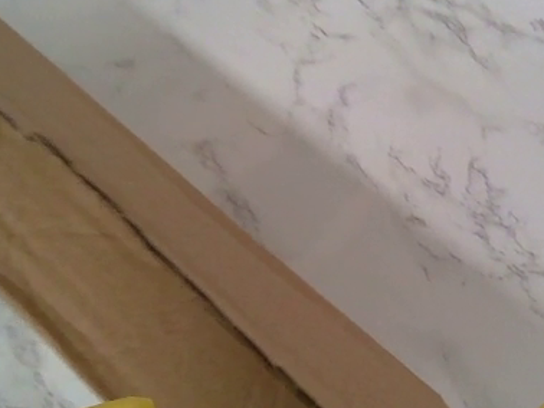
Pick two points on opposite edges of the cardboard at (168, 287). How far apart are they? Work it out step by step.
Actual span ≈ 6.0 cm
Edges: (91, 378), (227, 219)
Span in pixels = √((227 - 91)² + (378 - 219)²) = 209 px
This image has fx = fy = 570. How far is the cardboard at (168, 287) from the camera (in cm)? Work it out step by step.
Distance from the camera = focal length · actual span / span in pixels = 570 · 6.0 / 209 = 16.4 cm
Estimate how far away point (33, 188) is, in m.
0.182
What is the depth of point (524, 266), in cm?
35.6
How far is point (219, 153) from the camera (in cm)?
36.7
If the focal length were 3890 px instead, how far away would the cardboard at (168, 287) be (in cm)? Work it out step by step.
Distance from the camera = focal length · actual span / span in pixels = 3890 · 6.0 / 209 = 111.7 cm
